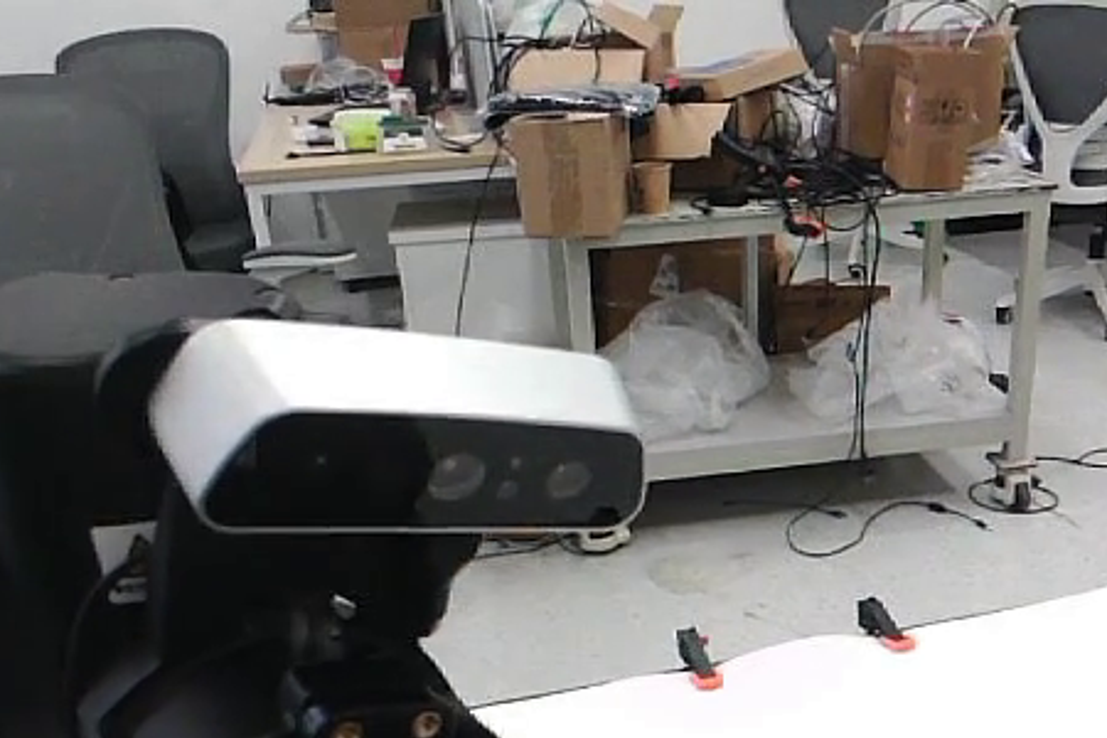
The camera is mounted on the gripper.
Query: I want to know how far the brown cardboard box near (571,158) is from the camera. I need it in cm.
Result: about 202.3 centimetres
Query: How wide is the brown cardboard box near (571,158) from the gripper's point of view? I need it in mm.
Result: about 185 millimetres
